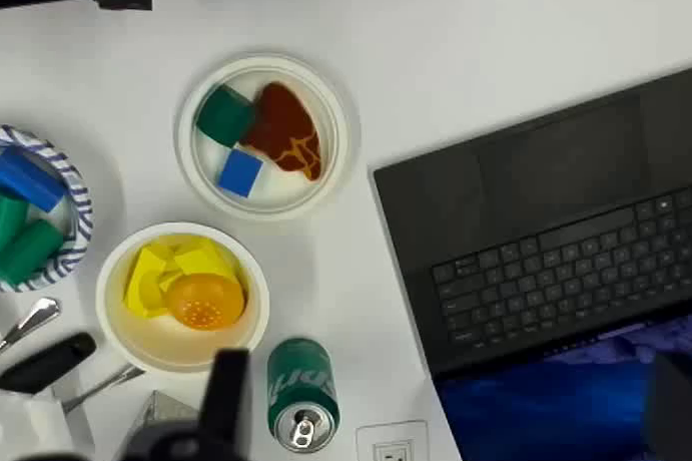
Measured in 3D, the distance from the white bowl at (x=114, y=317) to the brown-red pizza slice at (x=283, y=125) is 0.231 metres.
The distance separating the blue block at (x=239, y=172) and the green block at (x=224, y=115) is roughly 0.054 metres.
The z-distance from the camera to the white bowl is 0.664 metres.
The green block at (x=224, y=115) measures 0.045 metres across.
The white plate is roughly 0.156 metres across.
